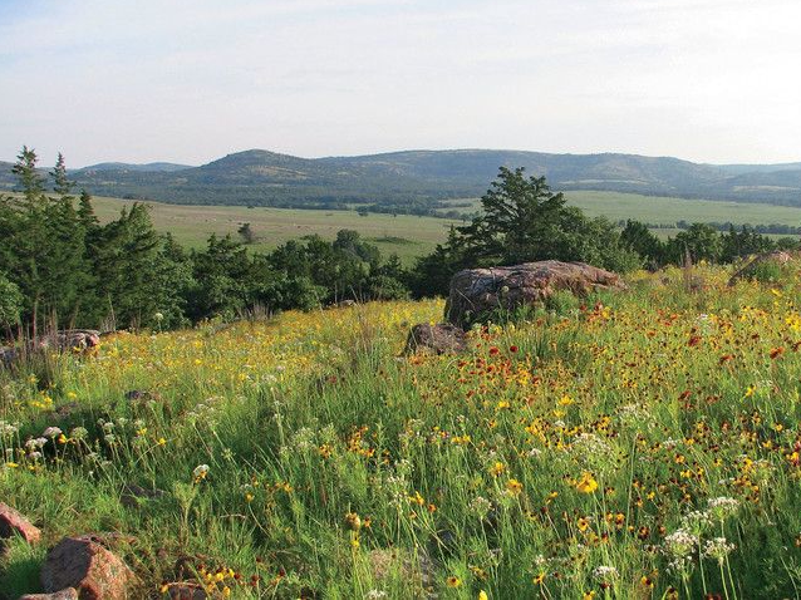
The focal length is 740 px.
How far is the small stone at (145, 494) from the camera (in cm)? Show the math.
Opposite edges: (121, 490), (170, 499)
Actual span: about 34.9 cm
Span in the image = sqrt((170 - 121)^2 + (499 - 490)^2) = 50 px
Depth = focal length * actual span / span in the image = 740 * 34.9 / 50 = 516.5 cm
